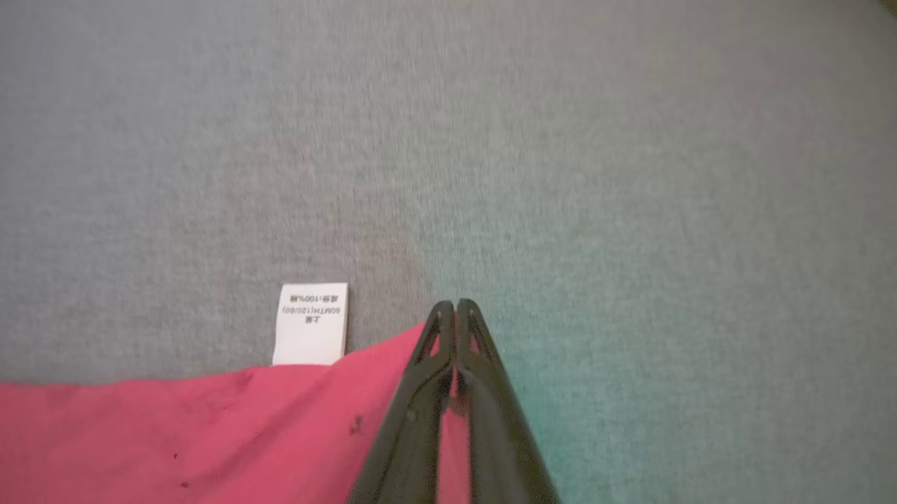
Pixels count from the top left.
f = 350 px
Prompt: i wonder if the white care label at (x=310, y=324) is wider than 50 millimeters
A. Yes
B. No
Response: B. No

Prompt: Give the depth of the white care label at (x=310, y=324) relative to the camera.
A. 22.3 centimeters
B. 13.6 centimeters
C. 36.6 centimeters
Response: B. 13.6 centimeters

